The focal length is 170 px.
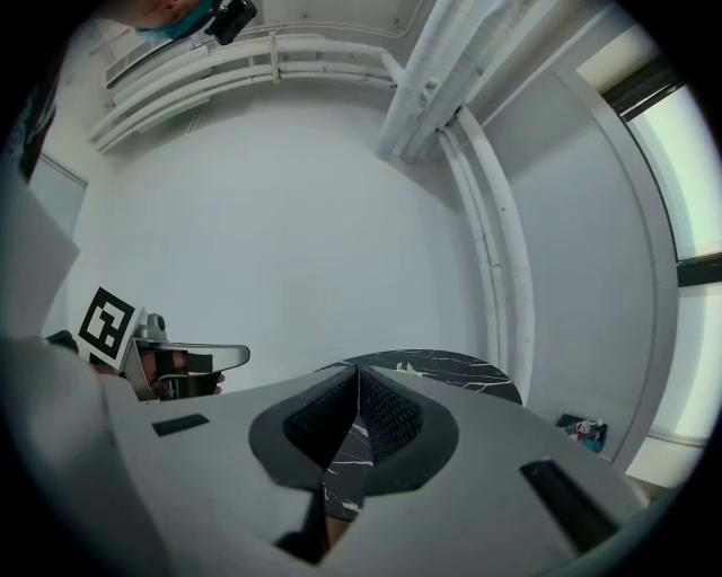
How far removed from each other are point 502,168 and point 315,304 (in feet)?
3.819

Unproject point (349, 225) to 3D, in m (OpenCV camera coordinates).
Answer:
(-0.067, -0.339, 0.922)

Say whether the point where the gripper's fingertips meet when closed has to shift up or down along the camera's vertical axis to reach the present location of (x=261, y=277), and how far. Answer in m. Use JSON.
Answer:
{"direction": "up", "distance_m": 0.095}

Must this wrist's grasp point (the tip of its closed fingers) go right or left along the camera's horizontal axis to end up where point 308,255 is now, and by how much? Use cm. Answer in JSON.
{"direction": "left", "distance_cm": 26.5}

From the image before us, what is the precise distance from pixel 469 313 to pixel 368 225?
0.871 meters

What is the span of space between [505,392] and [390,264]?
2.575 ft

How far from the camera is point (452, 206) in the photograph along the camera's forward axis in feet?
3.541

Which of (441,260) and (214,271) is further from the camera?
(441,260)

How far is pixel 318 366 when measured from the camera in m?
0.816

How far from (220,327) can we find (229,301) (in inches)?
5.68

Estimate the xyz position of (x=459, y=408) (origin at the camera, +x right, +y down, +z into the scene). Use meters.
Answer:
(0.040, 0.050, 0.055)

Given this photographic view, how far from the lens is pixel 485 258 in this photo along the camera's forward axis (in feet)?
2.379

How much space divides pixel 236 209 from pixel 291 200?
320mm

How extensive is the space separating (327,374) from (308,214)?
93.5 centimetres

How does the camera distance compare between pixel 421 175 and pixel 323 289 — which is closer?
pixel 323 289

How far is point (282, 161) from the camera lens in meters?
0.859

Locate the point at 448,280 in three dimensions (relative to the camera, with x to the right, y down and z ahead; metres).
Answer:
(0.560, -0.040, 1.023)

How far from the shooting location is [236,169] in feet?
2.577

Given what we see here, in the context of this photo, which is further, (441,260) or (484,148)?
(441,260)

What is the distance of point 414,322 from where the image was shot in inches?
37.60

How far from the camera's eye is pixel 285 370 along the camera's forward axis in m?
0.774

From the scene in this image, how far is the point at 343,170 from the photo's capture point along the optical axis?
0.948 meters

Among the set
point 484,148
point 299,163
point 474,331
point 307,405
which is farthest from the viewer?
point 474,331

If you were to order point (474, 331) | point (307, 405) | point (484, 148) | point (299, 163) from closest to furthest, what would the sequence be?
point (307, 405) → point (484, 148) → point (299, 163) → point (474, 331)

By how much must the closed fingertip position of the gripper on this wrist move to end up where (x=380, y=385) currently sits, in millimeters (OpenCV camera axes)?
(18, 1, -22)

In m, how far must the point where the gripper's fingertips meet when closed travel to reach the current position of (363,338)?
0.818

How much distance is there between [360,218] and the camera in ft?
3.095
